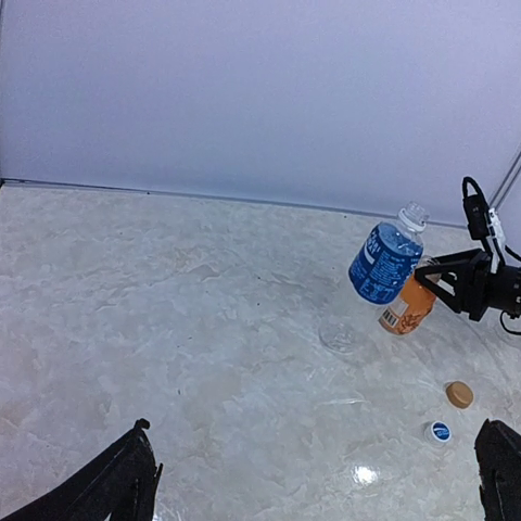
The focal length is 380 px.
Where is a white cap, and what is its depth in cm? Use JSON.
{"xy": [414, 216], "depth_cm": 38.4}
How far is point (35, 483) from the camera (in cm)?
22.1
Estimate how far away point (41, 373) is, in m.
0.300
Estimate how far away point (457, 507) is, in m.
0.343
